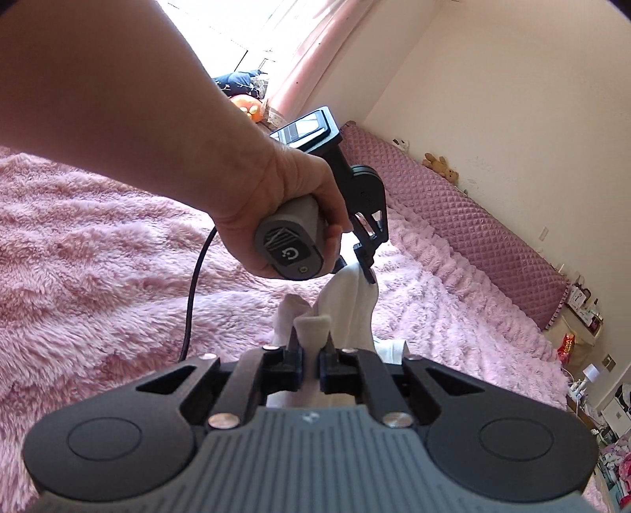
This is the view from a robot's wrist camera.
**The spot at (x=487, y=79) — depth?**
approx. 1.724 m

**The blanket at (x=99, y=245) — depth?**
approx. 0.254 m

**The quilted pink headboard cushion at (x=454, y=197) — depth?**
approx. 1.808 m

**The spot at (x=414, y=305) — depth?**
approx. 0.748 m

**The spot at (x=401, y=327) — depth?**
approx. 0.552 m

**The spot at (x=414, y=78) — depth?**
approx. 2.027 m

